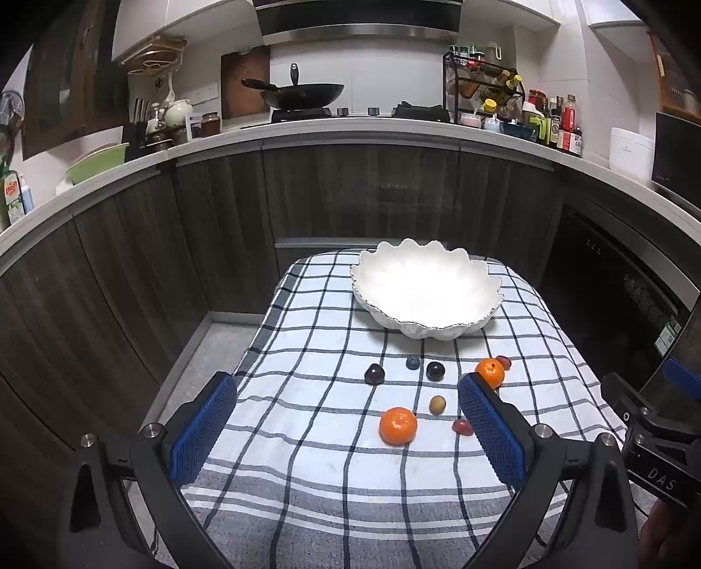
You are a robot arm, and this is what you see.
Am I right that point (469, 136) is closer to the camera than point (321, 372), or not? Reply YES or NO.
NO
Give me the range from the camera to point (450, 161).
673 millimeters
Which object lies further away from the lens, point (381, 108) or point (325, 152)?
point (381, 108)
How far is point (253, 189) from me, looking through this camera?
775 millimeters
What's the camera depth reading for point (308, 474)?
253 millimeters
